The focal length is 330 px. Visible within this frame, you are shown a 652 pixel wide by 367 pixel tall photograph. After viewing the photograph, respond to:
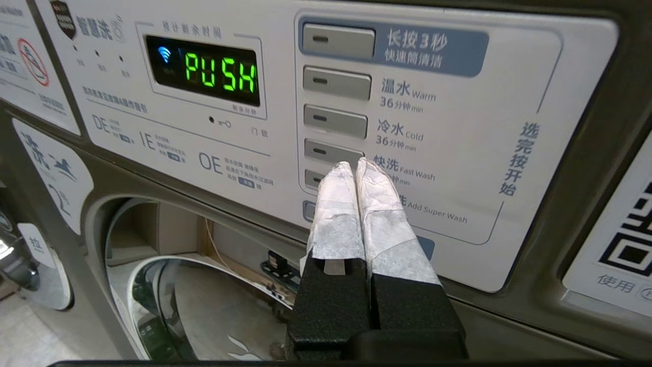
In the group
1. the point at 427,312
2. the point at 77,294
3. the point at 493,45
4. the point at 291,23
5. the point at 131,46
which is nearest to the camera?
the point at 427,312

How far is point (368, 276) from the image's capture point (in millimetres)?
86

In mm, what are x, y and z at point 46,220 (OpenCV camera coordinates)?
(-443, 56, 512)

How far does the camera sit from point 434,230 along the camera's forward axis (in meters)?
0.152

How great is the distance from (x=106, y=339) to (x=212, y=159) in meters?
0.750

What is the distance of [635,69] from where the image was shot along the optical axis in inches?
3.78

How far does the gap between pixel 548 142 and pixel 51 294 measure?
3.043 feet

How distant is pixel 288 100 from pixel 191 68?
0.204 ft

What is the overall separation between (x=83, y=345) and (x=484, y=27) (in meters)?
1.169

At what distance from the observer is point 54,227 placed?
0.515 metres

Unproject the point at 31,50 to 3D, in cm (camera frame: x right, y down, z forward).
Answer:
(-22.2, -10.1, 24.5)

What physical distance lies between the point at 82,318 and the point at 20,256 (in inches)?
8.17

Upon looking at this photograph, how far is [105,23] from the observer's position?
0.189 metres

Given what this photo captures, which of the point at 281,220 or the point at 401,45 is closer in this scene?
the point at 401,45

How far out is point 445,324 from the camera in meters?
0.071

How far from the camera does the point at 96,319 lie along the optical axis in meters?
0.662

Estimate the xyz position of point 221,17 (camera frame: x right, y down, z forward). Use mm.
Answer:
(-49, -78, 151)

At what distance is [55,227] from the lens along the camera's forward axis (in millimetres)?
516

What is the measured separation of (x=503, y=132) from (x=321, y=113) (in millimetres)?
75

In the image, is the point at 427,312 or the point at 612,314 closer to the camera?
the point at 427,312

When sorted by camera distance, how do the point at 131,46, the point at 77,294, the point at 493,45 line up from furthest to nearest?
the point at 77,294
the point at 131,46
the point at 493,45

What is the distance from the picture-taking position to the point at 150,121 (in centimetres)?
21.0

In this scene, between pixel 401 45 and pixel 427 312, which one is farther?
pixel 401 45
